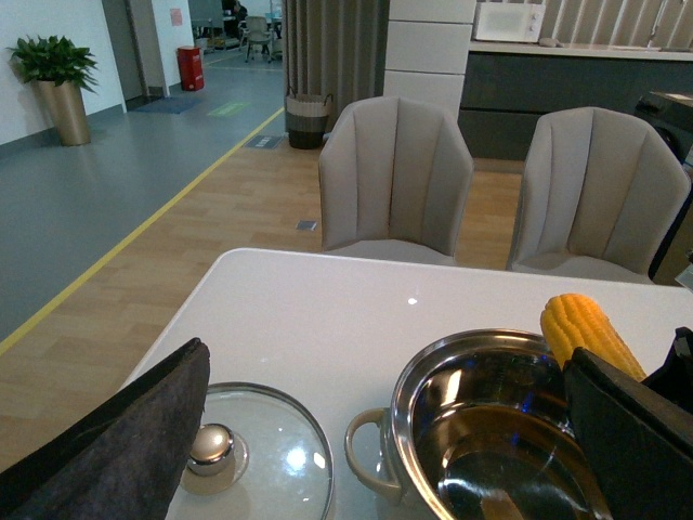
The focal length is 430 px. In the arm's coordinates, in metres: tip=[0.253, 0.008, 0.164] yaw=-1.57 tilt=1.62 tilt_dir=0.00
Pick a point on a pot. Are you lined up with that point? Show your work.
Pot: at (478, 443)
Going straight down, the gripper lands: below the image
Gap right in the image ≈ 0.135 m
Gap up in the image ≈ 0.223 m
Image right, in the arm's axes = (cos(yaw), sin(yaw)) = (cos(-1.57), sin(-1.57)) = (0.001, -1.000)
Image up, in the arm's axes = (-sin(yaw), cos(yaw)) = (1.000, 0.001)
Move = gap right × image right + gap up × image up = 0.135 × (0.001, -1.000) + 0.223 × (1.000, 0.001) = (0.223, -0.135) m
New position = tip + move = (0.253, 0.008) + (0.223, -0.135) = (0.476, -0.127) m
Length of the move = √(0.223² + (-0.135)²) = 0.261 m
Lined up (within 0.02 m)? 0.261 ≥ 0.02, so no
